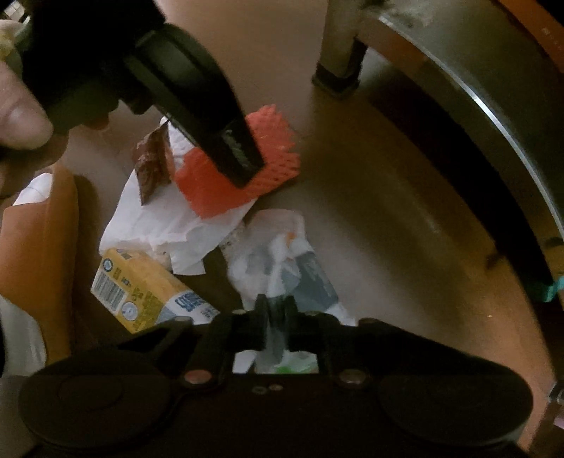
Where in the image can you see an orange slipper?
(42,246)

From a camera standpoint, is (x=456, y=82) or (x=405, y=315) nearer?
(x=456, y=82)

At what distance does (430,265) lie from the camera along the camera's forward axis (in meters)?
0.208

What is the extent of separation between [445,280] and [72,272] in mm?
366

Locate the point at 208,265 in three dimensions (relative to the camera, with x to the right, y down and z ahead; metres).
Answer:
(-0.056, 0.020, 0.207)

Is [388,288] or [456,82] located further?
[388,288]

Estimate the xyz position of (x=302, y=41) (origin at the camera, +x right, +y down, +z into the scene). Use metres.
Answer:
(0.027, -0.216, 0.226)

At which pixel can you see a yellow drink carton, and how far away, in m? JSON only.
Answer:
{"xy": [141, 292], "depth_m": 0.166}

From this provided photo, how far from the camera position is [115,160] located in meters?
0.218

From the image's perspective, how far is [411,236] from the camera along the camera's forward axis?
8.23 inches

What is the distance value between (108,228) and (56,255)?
0.219 feet

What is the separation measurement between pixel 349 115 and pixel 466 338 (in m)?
0.249

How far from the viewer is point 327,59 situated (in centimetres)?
18.8

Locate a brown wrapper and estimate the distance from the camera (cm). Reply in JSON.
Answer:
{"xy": [153, 165], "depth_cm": 19.9}

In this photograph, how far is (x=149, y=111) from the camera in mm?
219

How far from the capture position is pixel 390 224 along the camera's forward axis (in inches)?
8.26

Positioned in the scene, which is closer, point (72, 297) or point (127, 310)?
point (127, 310)

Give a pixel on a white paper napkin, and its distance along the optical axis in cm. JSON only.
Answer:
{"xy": [158, 225], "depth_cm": 20.4}

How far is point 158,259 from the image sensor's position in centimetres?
20.6

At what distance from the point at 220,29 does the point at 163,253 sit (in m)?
0.260

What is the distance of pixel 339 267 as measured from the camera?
0.207 m
